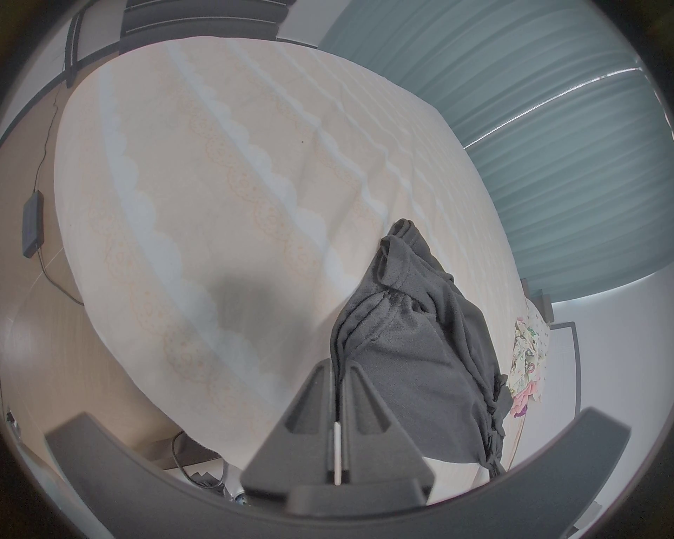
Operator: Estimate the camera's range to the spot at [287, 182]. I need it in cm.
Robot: 11cm
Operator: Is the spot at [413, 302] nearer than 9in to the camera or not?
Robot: Yep
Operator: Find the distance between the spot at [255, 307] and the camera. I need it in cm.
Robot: 9cm
